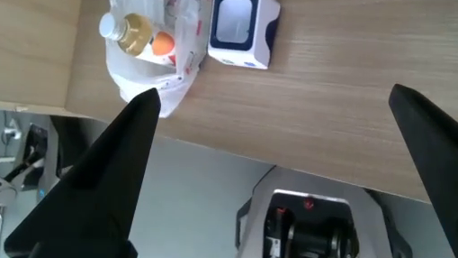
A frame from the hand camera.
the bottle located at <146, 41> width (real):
0.065 metres.
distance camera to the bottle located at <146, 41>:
0.469 metres.
